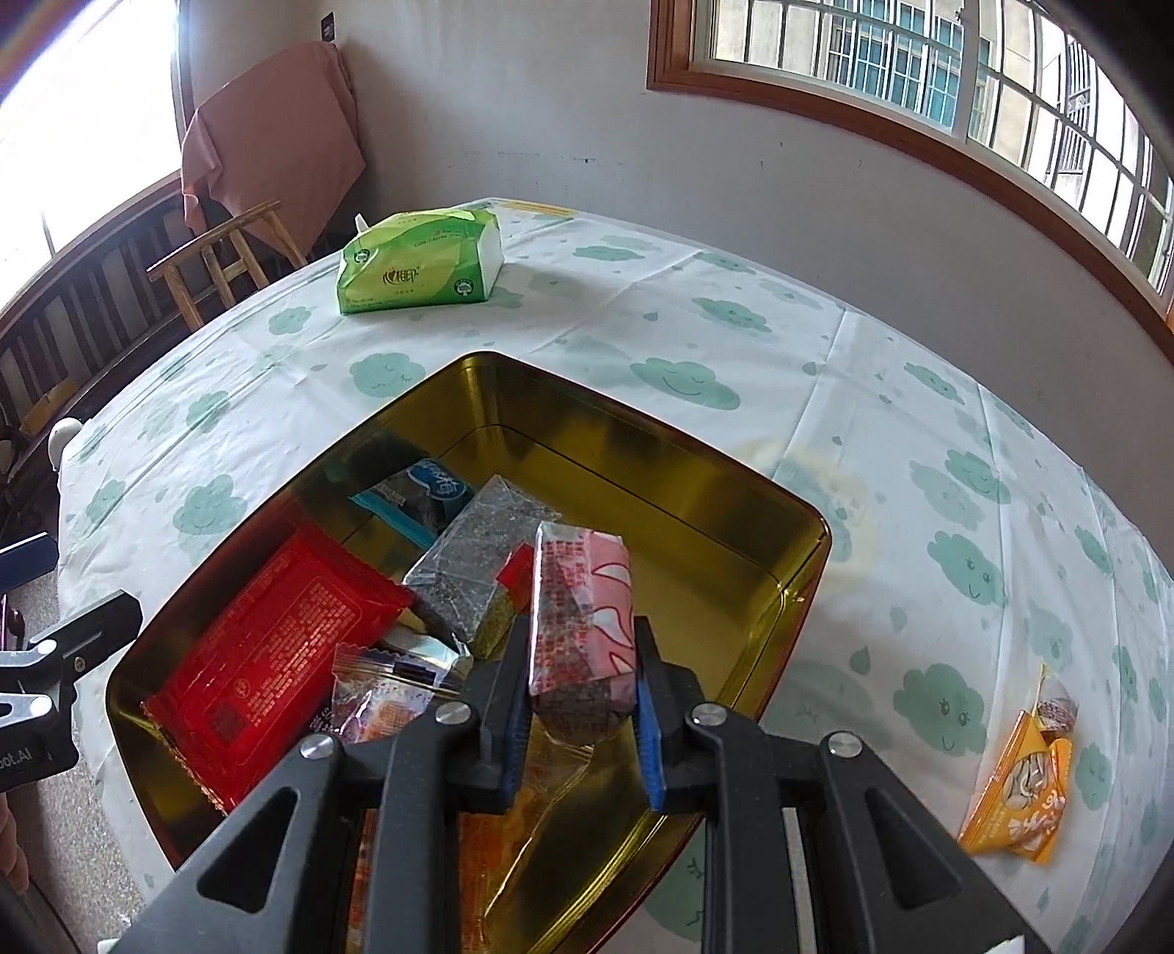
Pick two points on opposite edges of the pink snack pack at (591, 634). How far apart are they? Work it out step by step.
Physical span ≈ 2.3 cm
Edges: (532, 633), (633, 635)
Apparent span = √((633 − 532)² + (635 − 633)²) = 101 px
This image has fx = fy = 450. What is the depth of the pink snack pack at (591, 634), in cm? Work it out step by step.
Distance from the camera = focal length × physical span ÷ apparent span = 450 × 2.3 ÷ 101 = 10.2 cm
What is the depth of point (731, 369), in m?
0.281
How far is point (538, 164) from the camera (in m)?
1.116
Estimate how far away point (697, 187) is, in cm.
90.9
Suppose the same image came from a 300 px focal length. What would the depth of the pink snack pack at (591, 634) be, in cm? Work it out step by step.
Distance from the camera = focal length × physical span ÷ apparent span = 300 × 2.3 ÷ 101 = 6.8 cm
